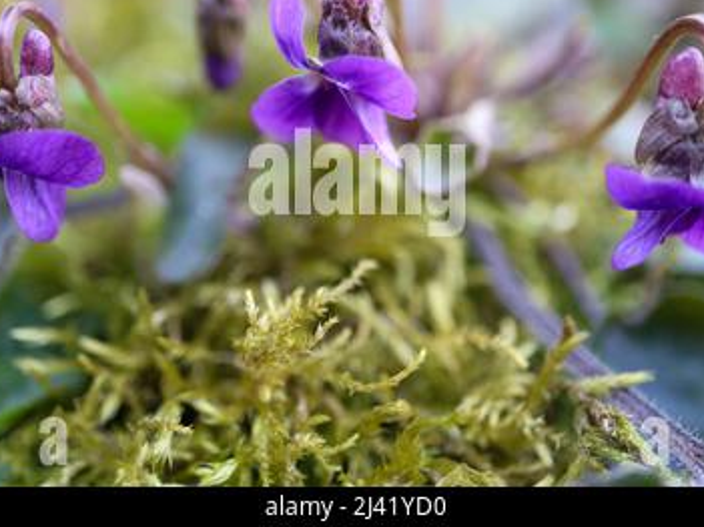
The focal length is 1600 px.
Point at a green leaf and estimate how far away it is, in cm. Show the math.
Location: (199, 207)
Edge pixels: (177, 281), (221, 139)
Span in the image = sqrt((221 - 177)^2 + (281 - 139)^2) = 149 px
Actual span ≈ 1.7 cm
Distance = focal length * actual span / span in the image = 1600 * 1.7 / 149 = 18.3 cm
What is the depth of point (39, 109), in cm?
15.8
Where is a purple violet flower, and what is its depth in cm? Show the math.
Location: (682, 171)
Edge pixels: (640, 263), (700, 53)
Span in the image = sqrt((700 - 640)^2 + (263 - 53)^2) = 218 px
Actual span ≈ 2.1 cm
Distance = focal length * actual span / span in the image = 1600 * 2.1 / 218 = 15.4 cm
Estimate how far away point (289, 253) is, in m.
0.191
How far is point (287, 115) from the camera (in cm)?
16.6
